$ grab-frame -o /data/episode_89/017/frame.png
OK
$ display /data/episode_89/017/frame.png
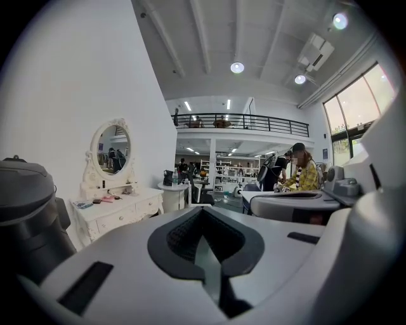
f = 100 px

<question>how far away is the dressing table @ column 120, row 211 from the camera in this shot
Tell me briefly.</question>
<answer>Approximately 0.57m.</answer>
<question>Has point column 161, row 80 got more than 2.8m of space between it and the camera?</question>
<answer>yes</answer>
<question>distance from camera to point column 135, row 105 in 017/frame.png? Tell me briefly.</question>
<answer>The depth is 1.03m.</answer>
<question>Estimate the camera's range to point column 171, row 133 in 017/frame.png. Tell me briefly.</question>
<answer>Estimated at 2.15m.</answer>
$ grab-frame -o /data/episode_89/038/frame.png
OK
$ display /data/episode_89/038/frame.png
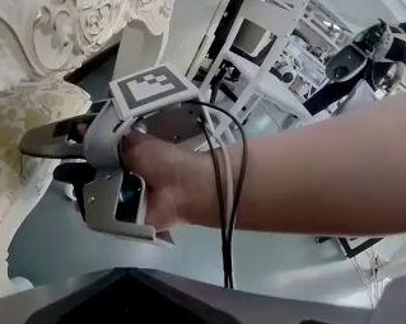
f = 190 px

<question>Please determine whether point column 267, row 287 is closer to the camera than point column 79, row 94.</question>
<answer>no</answer>
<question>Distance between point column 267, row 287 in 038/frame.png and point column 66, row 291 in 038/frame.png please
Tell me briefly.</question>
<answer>That's roughly 0.96m.</answer>
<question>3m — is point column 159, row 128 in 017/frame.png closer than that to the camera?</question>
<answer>yes</answer>
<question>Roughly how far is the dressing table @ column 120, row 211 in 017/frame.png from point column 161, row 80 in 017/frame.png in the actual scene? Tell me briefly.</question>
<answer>Around 5.60m, point to point.</answer>
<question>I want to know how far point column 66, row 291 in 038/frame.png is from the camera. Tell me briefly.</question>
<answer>Depth: 0.05m.</answer>
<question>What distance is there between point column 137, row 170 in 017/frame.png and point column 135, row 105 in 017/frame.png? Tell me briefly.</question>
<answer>0.88m or so.</answer>
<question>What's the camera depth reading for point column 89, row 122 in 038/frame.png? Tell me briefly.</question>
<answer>Maybe 0.15m.</answer>
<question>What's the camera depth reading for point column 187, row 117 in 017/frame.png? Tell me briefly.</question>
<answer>4.40m.</answer>
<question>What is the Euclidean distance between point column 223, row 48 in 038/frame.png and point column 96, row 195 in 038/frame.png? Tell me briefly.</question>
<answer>That's roughly 1.04m.</answer>
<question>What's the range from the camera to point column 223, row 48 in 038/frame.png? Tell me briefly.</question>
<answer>0.96m, roughly.</answer>
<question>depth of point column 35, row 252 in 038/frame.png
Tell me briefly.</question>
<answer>About 0.36m from the camera.</answer>
